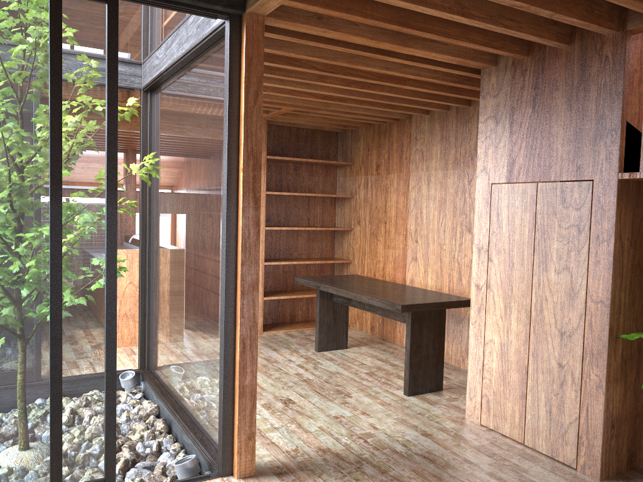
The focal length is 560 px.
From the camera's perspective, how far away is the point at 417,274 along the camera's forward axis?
5.47m

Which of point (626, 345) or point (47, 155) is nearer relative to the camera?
point (47, 155)

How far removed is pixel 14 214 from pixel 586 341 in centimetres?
280

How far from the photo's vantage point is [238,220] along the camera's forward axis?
2.75 m

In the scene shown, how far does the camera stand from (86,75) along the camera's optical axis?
240 centimetres

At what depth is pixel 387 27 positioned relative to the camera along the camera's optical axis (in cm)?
282

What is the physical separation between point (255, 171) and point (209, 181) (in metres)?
0.55

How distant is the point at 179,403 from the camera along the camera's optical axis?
12.4ft

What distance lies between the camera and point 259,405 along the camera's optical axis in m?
3.86

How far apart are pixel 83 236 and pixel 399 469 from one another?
1.97 meters

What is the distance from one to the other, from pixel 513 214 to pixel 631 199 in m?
0.67

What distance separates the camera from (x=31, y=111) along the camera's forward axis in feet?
7.44

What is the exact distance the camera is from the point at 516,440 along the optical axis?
3.36 m

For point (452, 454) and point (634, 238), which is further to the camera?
point (452, 454)

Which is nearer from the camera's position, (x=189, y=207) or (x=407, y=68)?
(x=189, y=207)

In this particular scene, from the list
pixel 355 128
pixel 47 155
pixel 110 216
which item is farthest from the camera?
pixel 355 128

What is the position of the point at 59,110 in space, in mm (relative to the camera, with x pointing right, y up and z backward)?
(-1121, 554, -2301)

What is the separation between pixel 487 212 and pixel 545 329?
0.82 m

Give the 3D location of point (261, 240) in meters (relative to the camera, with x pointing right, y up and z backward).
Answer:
(-0.73, 0.04, -5.92)

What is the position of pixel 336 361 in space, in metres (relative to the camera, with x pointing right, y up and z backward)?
(0.05, -1.06, -5.04)

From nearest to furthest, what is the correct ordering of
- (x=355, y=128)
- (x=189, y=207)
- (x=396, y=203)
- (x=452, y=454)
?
(x=452, y=454)
(x=189, y=207)
(x=396, y=203)
(x=355, y=128)

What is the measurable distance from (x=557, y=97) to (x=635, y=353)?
145 centimetres

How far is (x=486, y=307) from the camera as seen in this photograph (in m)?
3.56
